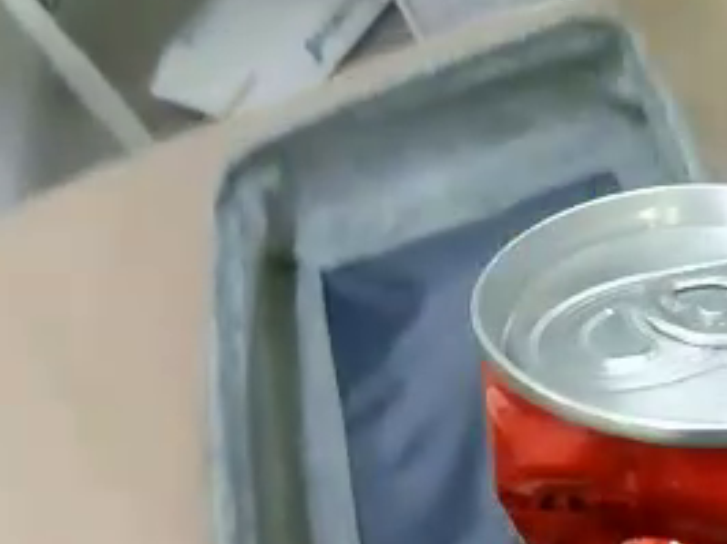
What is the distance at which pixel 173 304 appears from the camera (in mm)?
567

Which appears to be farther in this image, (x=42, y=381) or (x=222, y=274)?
(x=42, y=381)

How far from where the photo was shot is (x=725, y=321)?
0.10 m

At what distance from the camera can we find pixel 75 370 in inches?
22.56

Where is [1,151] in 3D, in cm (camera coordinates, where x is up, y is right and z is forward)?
(29.0, -86.8, 224.9)

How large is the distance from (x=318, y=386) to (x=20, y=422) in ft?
0.70

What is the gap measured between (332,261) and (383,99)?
0.09m

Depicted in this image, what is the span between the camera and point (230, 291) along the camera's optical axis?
0.45 meters

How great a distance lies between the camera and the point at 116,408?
0.54 m

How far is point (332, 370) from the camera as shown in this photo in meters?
0.48

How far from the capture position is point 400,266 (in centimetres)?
50.0

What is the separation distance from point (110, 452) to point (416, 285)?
0.19 m

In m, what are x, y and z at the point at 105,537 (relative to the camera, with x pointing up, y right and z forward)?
(-0.137, -0.139, 0.499)

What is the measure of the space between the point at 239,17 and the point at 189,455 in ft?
6.24

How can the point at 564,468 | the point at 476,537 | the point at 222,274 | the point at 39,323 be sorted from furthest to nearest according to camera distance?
the point at 39,323, the point at 222,274, the point at 476,537, the point at 564,468

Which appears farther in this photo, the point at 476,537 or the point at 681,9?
the point at 681,9

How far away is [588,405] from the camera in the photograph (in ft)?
0.32

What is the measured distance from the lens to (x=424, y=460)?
43.7 cm

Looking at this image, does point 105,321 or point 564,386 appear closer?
point 564,386

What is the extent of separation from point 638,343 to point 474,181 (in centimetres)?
40.0

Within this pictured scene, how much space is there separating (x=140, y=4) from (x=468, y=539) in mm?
2401

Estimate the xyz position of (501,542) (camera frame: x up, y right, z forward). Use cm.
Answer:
(-11.3, 5.6, 40.1)

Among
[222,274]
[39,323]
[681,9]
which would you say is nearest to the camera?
[222,274]
